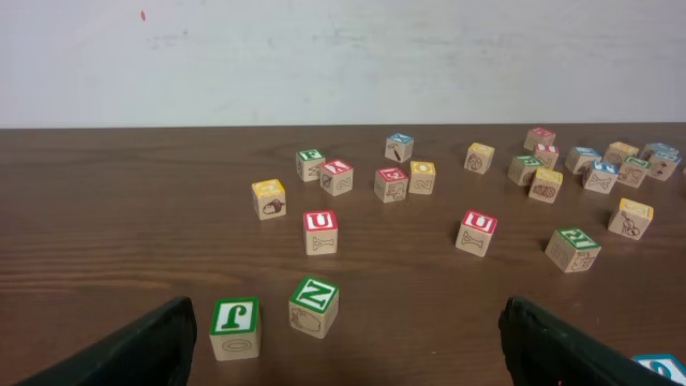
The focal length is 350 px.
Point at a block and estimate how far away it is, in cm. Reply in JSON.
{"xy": [313, 305], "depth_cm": 25.3}
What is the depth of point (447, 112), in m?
0.631
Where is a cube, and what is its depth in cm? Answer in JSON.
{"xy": [572, 251], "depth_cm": 32.0}
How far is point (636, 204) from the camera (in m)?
0.384
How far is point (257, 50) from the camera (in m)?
0.533
